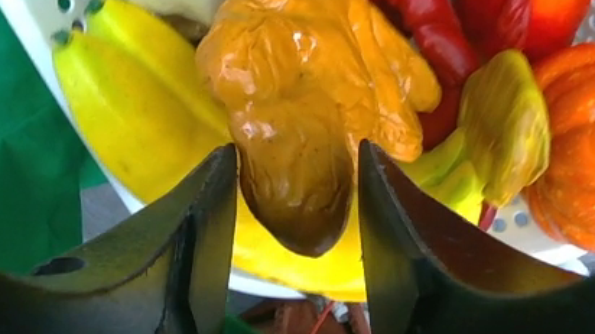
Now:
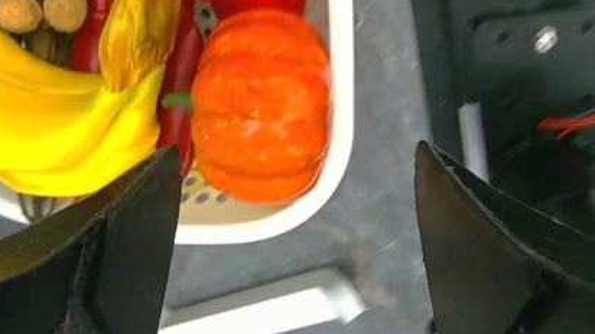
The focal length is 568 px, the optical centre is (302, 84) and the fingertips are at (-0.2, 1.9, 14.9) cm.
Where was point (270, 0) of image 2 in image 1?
[566, 28]
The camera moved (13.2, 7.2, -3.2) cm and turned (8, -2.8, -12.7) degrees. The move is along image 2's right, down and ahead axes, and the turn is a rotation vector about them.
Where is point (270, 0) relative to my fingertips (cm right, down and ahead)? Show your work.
Match in image 1: (566, 28)
Lens distortion: small
With the camera's turn undone = (566, 28) rotated by (-8, 2.8, 12.7) degrees = (599, 171)
Parallax in x = 599 - 270 = 329 px
Pixels from centre = 599 - 302 = 297 px
Depth = (focal length * move right - pixels from centre * move ahead) / parallax = (568 * 13.2 - 297 * (-3.2)) / 329 = (7497.6 - (-950.4)) / 329 = 8448 / 329 = 25.7 cm
Right of the camera = (x - centre x) * depth / focal length = (270 - 302) * 25.7 / 568 = -1.4 cm
Down from the camera = (y - centre y) * depth / focal length = (0 - 84) * 25.7 / 568 = -3.8 cm
Offset = (right, down, depth) - fingertips = (-1.4, -3.8, 25.7) - (-0.2, 1.9, 14.9) = (-1.2, -5.7, 10.8) cm
Would the fingertips close on that exact spot? no
